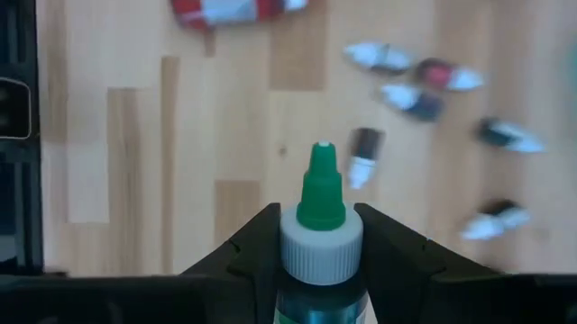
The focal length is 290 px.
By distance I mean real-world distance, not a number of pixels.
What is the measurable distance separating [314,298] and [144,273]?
0.687 feet

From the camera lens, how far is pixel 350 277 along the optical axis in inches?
3.51

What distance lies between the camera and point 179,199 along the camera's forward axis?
0.240 metres

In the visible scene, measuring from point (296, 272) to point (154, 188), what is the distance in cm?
19.0

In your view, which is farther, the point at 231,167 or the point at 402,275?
the point at 231,167

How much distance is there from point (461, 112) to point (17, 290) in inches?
10.93

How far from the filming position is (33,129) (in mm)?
228

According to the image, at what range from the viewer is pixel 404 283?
0.067 metres

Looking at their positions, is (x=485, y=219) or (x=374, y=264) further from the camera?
(x=485, y=219)

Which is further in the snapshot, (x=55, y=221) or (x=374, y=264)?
(x=55, y=221)

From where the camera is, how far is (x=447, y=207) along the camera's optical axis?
0.246 meters

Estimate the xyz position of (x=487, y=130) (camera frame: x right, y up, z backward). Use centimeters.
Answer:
(15.7, 2.6, -23.1)

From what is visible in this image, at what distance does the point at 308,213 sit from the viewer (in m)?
0.088

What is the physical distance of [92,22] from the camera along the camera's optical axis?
0.760 ft

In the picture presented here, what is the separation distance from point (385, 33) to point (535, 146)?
15.1 centimetres

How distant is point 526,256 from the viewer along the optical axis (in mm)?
249

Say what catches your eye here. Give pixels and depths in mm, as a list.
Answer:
- green food coloring bottle (322, 194): 86 mm
- white ribbed cap (322, 245): 83 mm

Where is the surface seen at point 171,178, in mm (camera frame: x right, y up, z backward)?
(-96, -12, -239)
